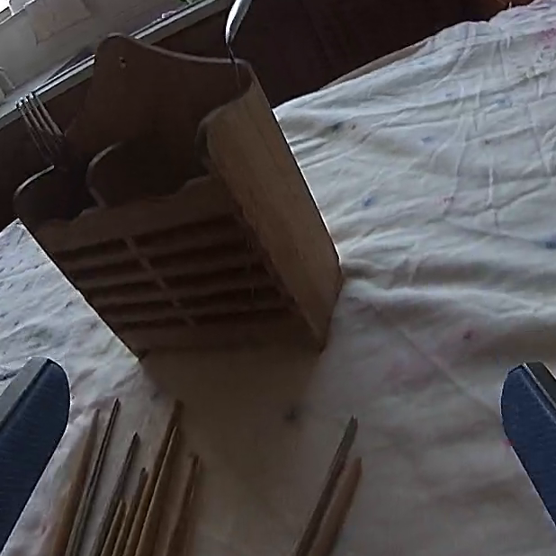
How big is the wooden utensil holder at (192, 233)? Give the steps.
True size ≈ 18.3 cm
Edges: (95, 59), (232, 346)
Apparent size = sqrt((232 - 95)^2 + (346 - 59)^2) = 318 px
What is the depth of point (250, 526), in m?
0.22
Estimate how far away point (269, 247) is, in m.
0.26
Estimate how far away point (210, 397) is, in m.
0.30
